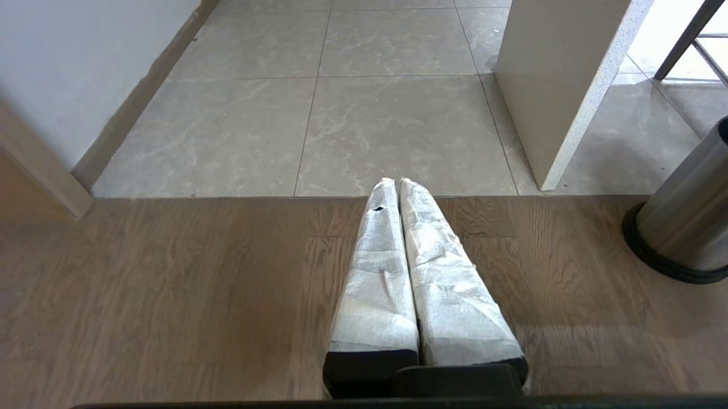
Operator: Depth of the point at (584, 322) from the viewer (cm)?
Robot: about 77.7 cm
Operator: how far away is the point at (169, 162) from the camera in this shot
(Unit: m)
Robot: about 1.132 m
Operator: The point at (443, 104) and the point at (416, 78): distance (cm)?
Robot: about 18.9 cm
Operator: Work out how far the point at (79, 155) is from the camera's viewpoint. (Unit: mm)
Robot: about 1051 mm
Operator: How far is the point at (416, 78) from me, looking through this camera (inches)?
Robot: about 54.8 in
